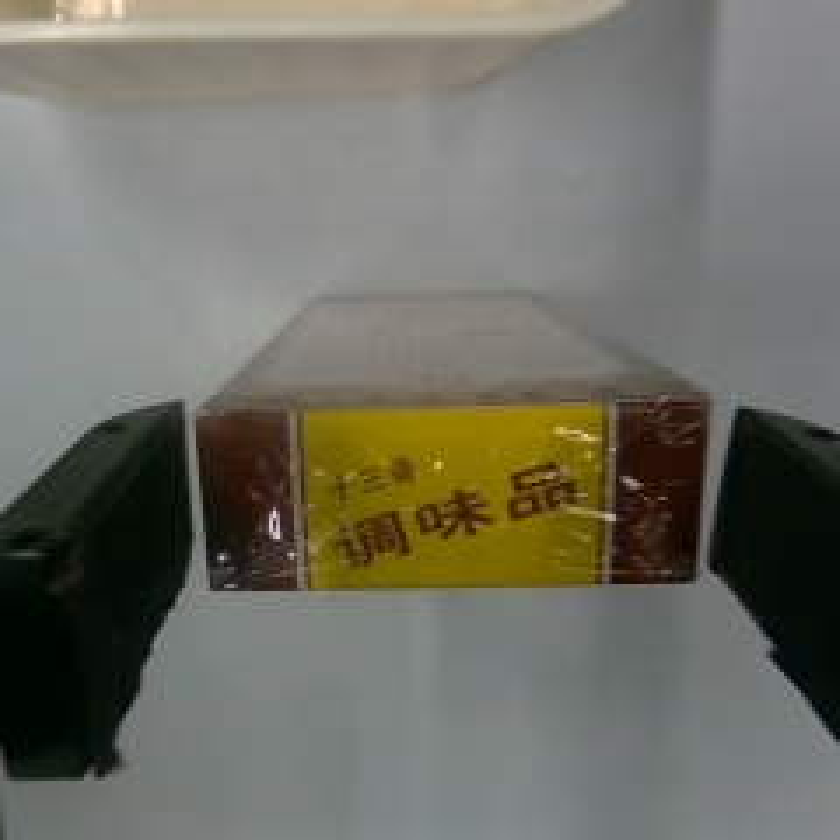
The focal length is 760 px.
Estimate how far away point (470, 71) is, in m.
0.170
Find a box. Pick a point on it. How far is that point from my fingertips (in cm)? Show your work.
Where the fingertips would meet: at (437, 463), depth: about 11.2 cm
Box: at (446, 446), depth: about 9.1 cm
Forward = object depth - fingertip depth = 9.1 - 11.2 = -2.1 cm
Right of the fingertips: about -0.1 cm
Down from the fingertips: about -0.3 cm
Total distance = sqrt(forward^2 + right^2 + down^2) = sqrt((-2.1)^2 + (-0.1)^2 + (-0.3)^2) = 2.1 cm
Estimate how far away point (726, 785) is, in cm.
23.9
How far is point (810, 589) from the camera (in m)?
0.083
